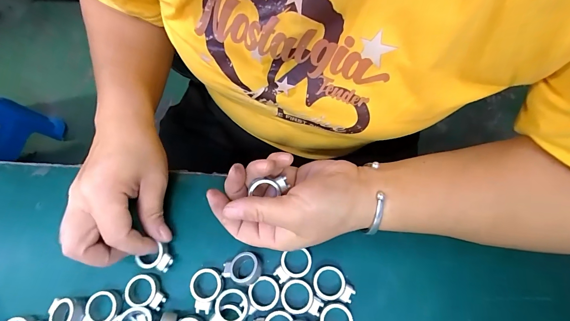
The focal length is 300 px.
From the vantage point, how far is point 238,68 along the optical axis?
0.781 ft

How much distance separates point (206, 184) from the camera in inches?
11.33

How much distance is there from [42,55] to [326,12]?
5.124 ft

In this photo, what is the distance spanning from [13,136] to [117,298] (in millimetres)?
1019

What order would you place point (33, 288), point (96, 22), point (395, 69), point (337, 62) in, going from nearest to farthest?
1. point (395, 69)
2. point (337, 62)
3. point (33, 288)
4. point (96, 22)

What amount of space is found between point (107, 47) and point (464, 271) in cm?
38.1

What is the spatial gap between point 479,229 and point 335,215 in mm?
106

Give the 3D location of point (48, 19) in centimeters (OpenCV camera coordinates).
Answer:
(-103.7, -61.9, 130.9)

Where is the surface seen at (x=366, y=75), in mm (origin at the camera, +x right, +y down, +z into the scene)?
(56, -58, 204)

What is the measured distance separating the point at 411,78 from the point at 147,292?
26.7 cm

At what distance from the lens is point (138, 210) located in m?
0.250

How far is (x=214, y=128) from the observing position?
0.422 meters

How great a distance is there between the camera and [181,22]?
0.765 feet

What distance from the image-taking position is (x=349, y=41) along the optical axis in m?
0.198

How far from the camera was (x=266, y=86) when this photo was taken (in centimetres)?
24.0

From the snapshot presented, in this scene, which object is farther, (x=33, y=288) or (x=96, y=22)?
(x=96, y=22)

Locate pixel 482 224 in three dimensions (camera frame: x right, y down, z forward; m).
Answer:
(0.142, 0.046, 0.215)

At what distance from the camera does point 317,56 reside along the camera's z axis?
0.217 meters

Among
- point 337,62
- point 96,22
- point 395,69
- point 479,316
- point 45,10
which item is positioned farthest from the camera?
point 45,10

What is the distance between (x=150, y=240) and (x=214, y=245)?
5.2 cm

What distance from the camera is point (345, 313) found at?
235mm

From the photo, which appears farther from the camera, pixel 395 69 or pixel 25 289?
pixel 25 289
